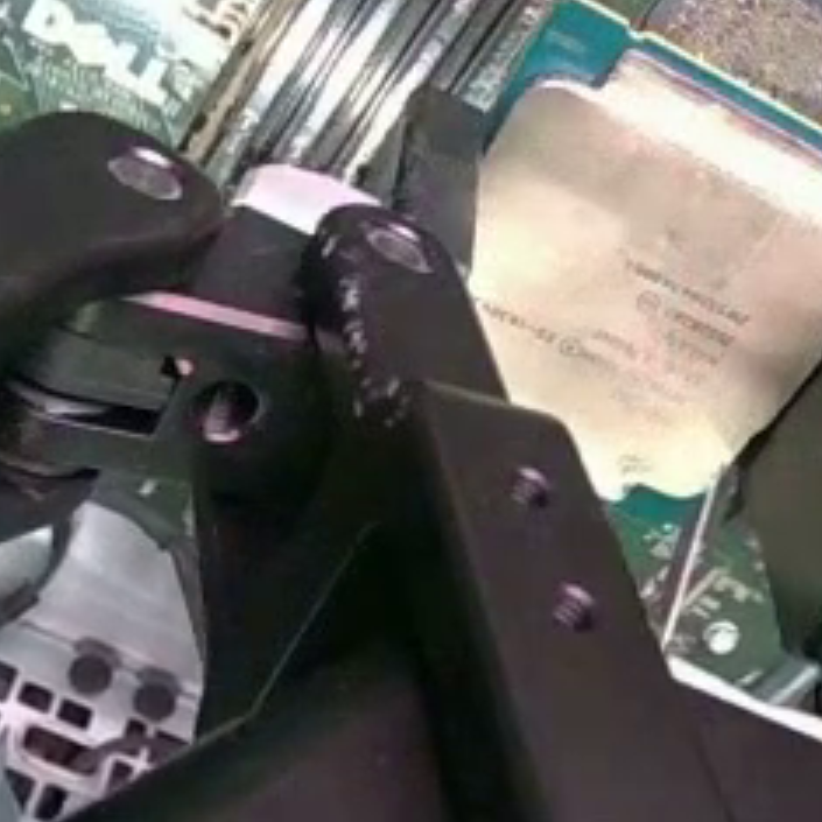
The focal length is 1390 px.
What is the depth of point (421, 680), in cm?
7.7
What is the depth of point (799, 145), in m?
0.14
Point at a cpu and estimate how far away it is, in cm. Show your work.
Position in the image: (680, 267)
Endpoints: (479, 166), (810, 368)
Apparent span = √((810 − 479)² + (368 − 166)²) = 388 px
Physical span ≈ 4.2 cm
Depth = focal length × physical span / apparent span = 1390 × 4.2 / 388 = 15.0 cm
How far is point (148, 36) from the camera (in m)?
0.24
